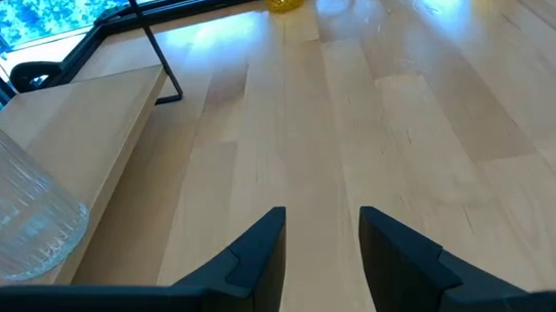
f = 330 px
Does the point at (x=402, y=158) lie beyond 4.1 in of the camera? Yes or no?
yes
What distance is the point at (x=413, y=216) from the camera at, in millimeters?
217 mm
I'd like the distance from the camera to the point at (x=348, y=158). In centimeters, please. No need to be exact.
27 cm
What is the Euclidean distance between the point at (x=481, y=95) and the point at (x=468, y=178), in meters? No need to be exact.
0.10 m
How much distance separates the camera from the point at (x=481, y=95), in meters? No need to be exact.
0.28 m
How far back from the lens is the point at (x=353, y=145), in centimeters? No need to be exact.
27 cm
